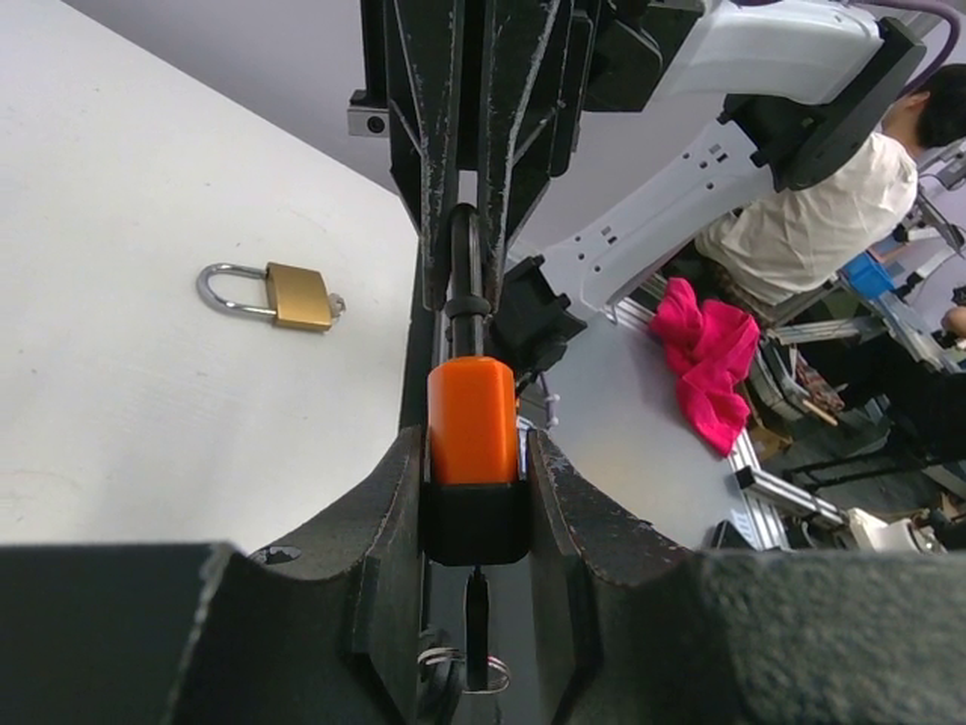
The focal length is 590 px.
Which is larger when measured along its greatest length, the orange plastic-cased padlock @ <471, 388> or the larger brass padlock @ <299, 301>? The larger brass padlock.
Before I do anything, I need to know how wide the orange plastic-cased padlock @ <471, 388> is. Around 1.8 cm.
Work out how far the larger brass padlock @ <299, 301> is from the camera's viewpoint. Around 52.8 cm.
